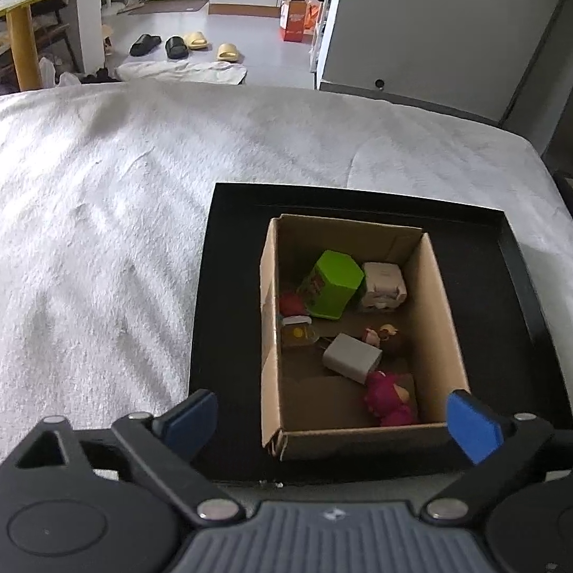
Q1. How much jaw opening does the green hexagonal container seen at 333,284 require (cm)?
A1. Best guess: 4.9 cm.

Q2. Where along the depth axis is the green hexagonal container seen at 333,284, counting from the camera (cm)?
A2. It's 36.9 cm away.

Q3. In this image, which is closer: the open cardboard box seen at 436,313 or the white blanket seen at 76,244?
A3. The nearer one is the open cardboard box.

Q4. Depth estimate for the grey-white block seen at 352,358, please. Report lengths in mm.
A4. 368 mm from the camera.

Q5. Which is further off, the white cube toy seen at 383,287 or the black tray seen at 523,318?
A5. Probably the black tray.

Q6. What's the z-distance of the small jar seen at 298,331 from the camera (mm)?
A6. It's roughly 371 mm from the lens.

